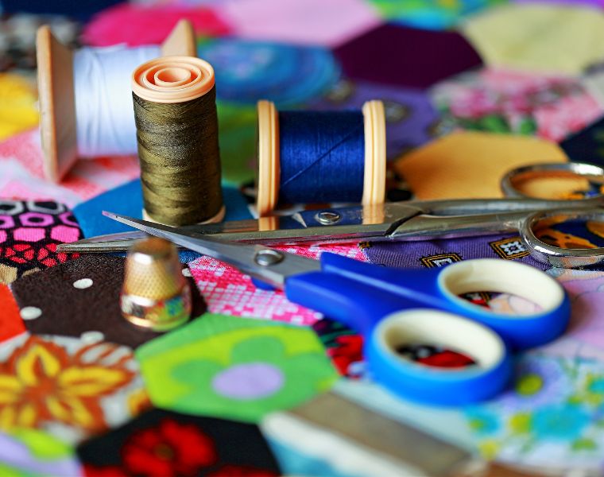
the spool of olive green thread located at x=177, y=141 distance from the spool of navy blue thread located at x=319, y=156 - 4.5 centimeters
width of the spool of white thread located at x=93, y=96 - 4.4 centimeters
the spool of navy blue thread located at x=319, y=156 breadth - 3.8 centimeters
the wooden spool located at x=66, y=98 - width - 3.9 centimeters
